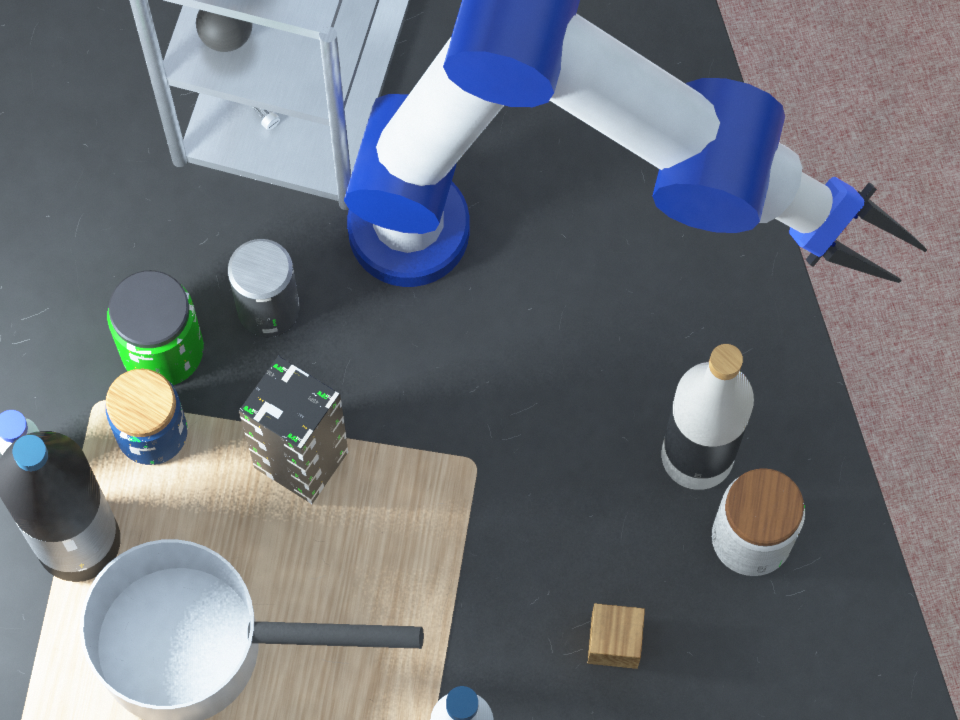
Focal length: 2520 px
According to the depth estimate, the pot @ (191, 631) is two hundred fifty-six centimetres from the camera.
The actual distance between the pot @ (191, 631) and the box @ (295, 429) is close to twenty-seven centimetres.
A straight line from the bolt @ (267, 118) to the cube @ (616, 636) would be sixty-eight centimetres long.
